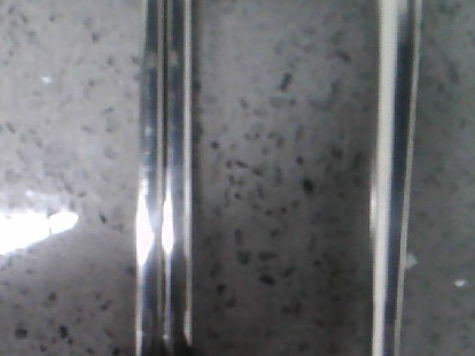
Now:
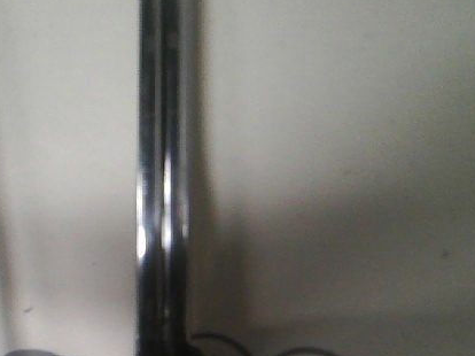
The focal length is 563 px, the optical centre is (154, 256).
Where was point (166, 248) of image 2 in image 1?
moved
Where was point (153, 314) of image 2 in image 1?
moved
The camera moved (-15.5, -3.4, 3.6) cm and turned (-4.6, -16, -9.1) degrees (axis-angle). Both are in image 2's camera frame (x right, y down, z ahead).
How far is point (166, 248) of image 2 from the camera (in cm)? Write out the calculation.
Match in image 1: it moved, so can't triangulate
Depth by eye: about 12.1 cm
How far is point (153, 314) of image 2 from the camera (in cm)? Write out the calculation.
Match in image 1: it moved, so can't triangulate
Depth by eye: about 12.4 cm
